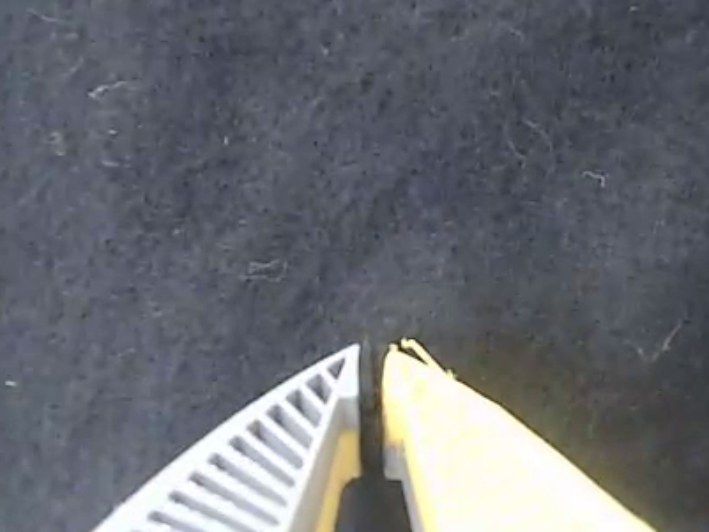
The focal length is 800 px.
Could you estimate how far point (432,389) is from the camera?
11.7 centimetres
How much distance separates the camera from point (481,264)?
14.0 centimetres
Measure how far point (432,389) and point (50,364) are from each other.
7.2 centimetres
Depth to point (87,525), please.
14.5 centimetres
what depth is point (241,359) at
14.4 centimetres
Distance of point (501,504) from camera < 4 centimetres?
no
